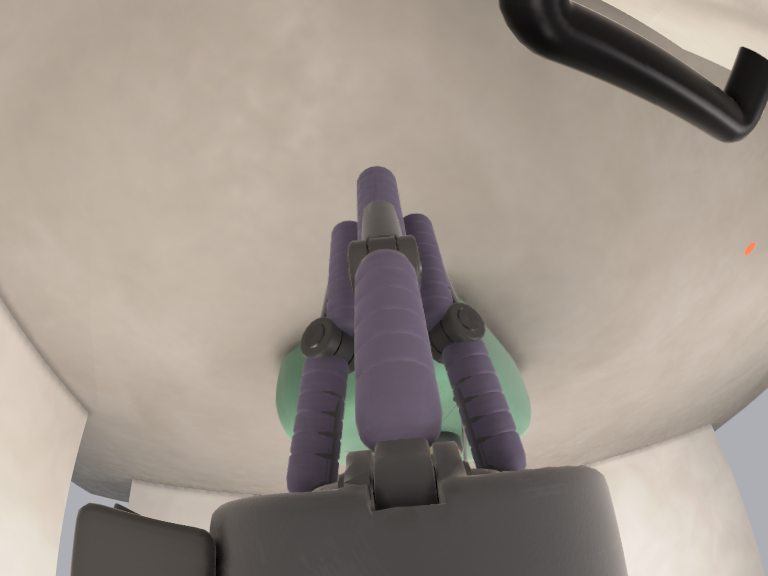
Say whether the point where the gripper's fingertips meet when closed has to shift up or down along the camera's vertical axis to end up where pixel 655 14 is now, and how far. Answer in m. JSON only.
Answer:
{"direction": "up", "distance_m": 0.209}

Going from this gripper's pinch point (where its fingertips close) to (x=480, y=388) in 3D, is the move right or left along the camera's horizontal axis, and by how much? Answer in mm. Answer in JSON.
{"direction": "right", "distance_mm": 27}

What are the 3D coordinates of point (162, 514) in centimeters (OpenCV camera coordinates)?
(-113.9, 116.4, 143.7)

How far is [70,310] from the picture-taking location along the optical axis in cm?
63.4

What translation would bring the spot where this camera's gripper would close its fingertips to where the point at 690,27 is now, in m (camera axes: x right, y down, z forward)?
(0.239, -0.183, 0.037)

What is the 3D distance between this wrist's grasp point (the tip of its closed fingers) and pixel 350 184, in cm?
41.8

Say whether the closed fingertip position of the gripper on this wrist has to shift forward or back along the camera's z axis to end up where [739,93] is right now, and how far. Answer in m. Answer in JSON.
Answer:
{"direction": "back", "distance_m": 0.032}

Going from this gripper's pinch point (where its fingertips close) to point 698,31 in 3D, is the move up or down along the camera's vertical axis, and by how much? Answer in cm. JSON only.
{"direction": "up", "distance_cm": 17.9}

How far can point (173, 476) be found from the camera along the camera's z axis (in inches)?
56.93

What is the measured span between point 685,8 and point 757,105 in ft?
0.344

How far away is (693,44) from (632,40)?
29.5 centimetres

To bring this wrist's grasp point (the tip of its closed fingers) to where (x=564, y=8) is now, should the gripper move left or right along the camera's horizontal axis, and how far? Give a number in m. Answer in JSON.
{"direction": "right", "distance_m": 0.054}

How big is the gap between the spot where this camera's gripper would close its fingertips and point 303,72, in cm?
38.0

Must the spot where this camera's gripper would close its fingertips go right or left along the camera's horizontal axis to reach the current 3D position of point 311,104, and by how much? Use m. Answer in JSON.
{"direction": "left", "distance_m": 0.092}

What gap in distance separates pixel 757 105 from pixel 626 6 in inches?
8.54

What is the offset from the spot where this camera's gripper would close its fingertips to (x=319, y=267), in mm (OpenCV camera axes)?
(-109, -16, 500)

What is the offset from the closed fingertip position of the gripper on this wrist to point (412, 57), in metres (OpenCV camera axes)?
(0.036, -0.266, 0.270)

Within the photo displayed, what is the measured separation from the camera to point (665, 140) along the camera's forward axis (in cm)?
49.1

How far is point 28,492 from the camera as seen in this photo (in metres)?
0.571

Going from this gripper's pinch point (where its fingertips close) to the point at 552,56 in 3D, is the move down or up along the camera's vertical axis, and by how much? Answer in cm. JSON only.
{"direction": "up", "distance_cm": 5.5}
